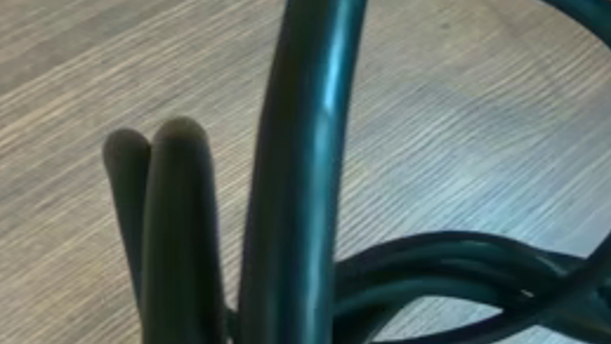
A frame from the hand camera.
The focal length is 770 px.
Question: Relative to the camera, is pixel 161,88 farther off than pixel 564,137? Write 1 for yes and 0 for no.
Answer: 0

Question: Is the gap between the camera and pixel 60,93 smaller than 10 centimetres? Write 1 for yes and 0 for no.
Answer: 0

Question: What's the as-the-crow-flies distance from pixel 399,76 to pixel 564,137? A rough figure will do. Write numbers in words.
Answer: nine centimetres

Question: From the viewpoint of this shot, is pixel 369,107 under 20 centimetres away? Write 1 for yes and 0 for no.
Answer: 0

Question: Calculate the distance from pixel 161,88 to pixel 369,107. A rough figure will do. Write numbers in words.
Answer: ten centimetres

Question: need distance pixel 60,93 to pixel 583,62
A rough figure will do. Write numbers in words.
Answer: twenty-seven centimetres

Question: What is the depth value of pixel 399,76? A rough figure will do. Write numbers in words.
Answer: thirty-seven centimetres

